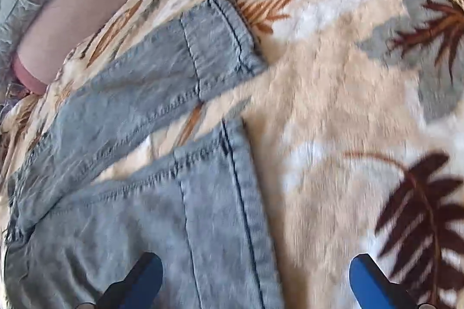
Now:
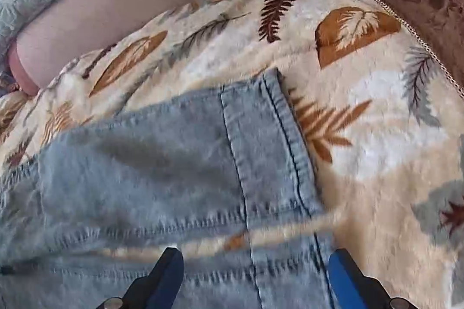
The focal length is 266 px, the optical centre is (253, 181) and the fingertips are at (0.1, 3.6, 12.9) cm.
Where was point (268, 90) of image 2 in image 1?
[215, 2]
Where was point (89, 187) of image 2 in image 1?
[87, 129]
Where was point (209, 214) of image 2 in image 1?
[171, 100]
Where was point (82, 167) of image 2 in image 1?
[81, 114]
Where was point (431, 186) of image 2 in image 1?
[373, 25]
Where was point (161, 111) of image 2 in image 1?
[138, 49]
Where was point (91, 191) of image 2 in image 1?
[89, 131]
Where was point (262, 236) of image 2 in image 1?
[215, 103]
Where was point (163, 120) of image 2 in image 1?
[139, 55]
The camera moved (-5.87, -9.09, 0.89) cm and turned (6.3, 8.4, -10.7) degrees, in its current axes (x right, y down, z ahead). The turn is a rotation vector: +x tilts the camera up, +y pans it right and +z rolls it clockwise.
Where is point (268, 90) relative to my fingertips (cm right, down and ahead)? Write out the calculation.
Match in image 1: (215, 2)
Lens distortion: large, but it has little effect on this depth
With the camera's turn undone = (215, 2) rotated by (-6.3, -8.4, 10.7) degrees = (208, 31)
Parallax in x = 208 - 268 = -60 px
Pixels from centre = 208 - 253 = -45 px
Depth = (focal length * move right - pixels from centre * move ahead) / parallax = (266 * (-5.87) - (-45) * 0.89) / (-60) = (-1561.42 - (-40.05)) / (-60) = -1521.37 / (-60) = 25.4 cm
Right of the camera ≈ 1.4 cm
Down from the camera ≈ -9.0 cm
From the fingertips = (right, down, depth) - fingertips = (1.4, -9.0, 25.4) - (0.1, 3.6, 12.9) = (1.3, -12.6, 12.5) cm
Between the fingers? no
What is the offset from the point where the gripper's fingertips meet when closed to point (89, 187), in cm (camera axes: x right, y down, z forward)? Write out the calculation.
Match in image 1: (87, 129)
Lens distortion: too large to triangulate
Estimated depth ≈ 25.4 cm
Right of the camera ≈ -18.2 cm
Down from the camera ≈ 0.7 cm
From the fingertips = (right, down, depth) - fingertips = (-18.2, 0.7, 25.4) - (0.1, 3.6, 12.9) = (-18.3, -2.9, 12.5) cm
Between the fingers? no
